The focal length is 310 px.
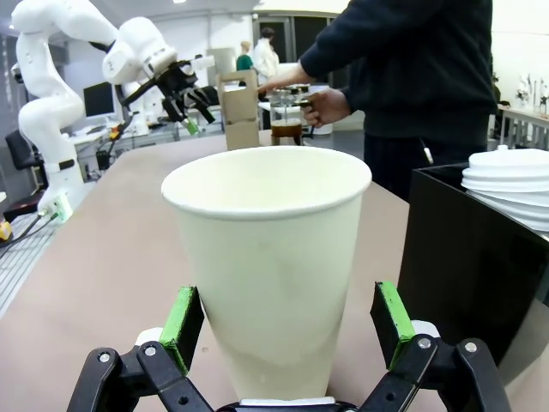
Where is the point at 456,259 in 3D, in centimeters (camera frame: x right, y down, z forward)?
(10.7, 2.8, 16.1)

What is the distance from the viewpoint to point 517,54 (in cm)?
445.7

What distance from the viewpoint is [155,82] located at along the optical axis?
65.1 cm

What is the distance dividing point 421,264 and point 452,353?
0.119 meters

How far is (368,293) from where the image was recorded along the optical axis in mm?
294

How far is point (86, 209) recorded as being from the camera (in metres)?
0.562

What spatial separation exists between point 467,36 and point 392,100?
0.660 feet

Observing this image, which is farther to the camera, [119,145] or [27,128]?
[119,145]

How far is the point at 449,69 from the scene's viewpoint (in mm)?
457

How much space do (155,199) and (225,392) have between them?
44.4cm

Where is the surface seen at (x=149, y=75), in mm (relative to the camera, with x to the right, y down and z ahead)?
(-291, -321, 647)

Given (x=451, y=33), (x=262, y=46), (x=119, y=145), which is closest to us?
(x=451, y=33)

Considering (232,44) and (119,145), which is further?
(232,44)

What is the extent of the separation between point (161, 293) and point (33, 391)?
17.6 centimetres

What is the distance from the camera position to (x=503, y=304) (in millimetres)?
126

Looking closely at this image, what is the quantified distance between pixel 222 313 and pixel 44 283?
364mm

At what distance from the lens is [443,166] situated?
194 mm

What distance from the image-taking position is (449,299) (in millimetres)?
170

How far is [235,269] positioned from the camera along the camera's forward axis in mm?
99

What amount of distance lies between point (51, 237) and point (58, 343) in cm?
70.8

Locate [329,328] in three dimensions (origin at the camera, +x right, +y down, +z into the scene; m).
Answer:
(0.024, 0.049, 0.126)

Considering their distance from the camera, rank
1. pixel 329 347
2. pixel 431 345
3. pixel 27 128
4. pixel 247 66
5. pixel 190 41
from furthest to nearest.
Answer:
pixel 190 41, pixel 247 66, pixel 27 128, pixel 329 347, pixel 431 345

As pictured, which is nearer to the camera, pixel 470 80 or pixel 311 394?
pixel 311 394
